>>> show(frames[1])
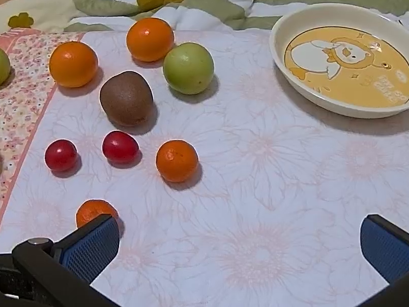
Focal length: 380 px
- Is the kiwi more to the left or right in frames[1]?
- left
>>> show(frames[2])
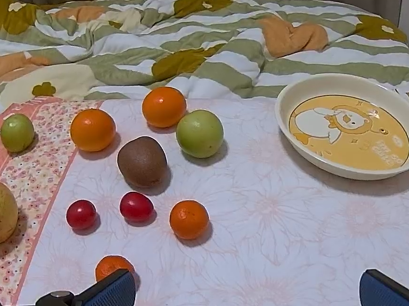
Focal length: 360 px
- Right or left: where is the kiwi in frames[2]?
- left
